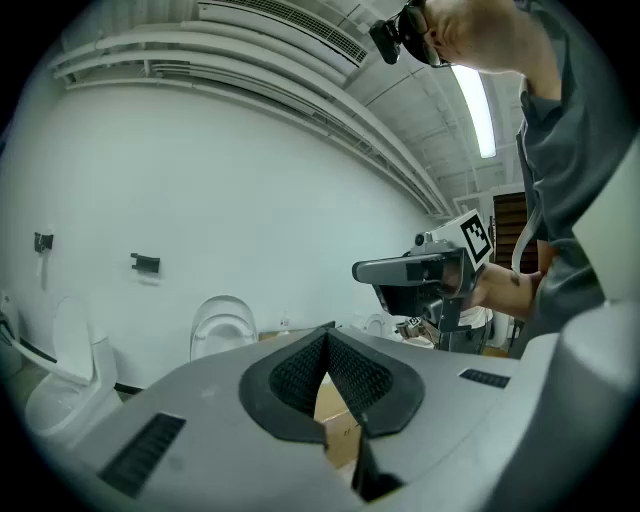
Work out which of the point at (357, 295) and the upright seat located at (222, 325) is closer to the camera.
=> the upright seat located at (222, 325)
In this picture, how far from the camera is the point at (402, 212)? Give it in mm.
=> roughly 2142 mm
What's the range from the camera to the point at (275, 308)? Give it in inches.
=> roughly 42.0 in
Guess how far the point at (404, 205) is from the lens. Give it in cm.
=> roughly 220.3 cm
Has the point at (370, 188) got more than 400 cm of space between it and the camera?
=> no
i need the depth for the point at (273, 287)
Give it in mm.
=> roughly 1071 mm
